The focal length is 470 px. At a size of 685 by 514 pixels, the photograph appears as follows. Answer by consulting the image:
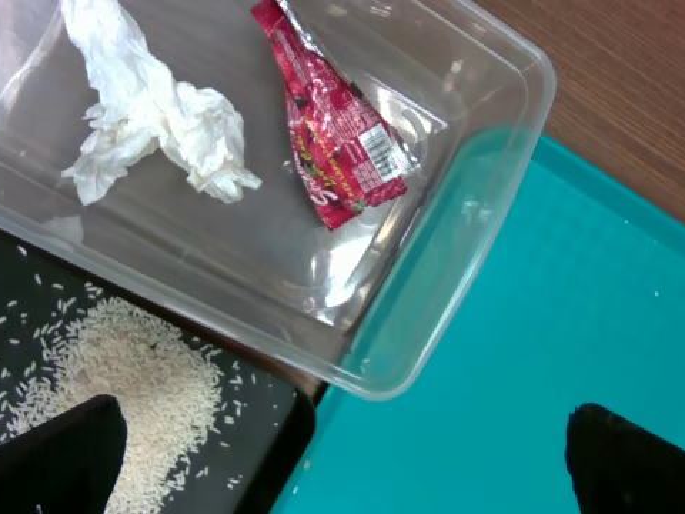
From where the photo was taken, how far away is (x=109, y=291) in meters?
0.295

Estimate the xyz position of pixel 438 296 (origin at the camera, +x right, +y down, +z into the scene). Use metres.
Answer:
(0.047, 0.019, 0.226)

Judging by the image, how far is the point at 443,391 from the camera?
33.2 cm

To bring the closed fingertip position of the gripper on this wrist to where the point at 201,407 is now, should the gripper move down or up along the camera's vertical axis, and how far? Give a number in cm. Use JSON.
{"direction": "down", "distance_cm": 6.5}

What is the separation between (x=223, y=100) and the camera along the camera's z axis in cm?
25.5

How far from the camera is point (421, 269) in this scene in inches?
11.61

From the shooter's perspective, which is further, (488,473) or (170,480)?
(488,473)

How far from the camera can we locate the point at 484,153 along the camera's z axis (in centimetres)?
26.6

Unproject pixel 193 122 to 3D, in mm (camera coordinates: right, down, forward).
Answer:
(-80, -72, 249)

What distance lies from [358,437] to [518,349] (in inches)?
5.24

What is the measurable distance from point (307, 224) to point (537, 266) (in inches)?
6.73

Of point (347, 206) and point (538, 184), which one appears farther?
point (538, 184)

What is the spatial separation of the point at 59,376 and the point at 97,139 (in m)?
0.154

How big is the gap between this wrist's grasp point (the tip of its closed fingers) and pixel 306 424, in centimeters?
23.5

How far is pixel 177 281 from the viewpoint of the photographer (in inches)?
11.64

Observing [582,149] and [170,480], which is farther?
[582,149]

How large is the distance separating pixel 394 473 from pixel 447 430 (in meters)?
0.049

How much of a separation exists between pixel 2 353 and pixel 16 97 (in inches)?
6.21

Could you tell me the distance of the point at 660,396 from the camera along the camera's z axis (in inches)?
14.02

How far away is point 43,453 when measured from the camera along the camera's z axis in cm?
7.1

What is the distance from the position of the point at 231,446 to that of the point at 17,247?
0.185m

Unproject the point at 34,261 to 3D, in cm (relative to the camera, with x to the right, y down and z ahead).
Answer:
(-19.1, 0.3, 28.8)

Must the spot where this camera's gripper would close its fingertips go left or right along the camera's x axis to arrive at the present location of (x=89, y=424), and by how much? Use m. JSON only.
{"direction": "left", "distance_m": 0.046}

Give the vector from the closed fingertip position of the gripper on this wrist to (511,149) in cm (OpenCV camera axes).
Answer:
(8.1, -8.6, 12.7)

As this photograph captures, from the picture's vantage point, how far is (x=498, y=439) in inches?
13.37
